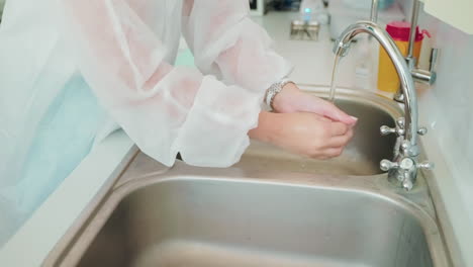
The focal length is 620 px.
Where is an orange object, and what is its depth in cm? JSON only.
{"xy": [386, 62], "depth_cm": 142.3}
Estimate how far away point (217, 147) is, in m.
1.088
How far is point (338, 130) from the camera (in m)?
1.135
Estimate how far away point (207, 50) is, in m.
1.311
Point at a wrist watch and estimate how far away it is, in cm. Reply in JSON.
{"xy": [275, 91], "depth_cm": 124.7}
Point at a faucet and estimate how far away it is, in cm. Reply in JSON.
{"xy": [406, 122], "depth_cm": 107.4}
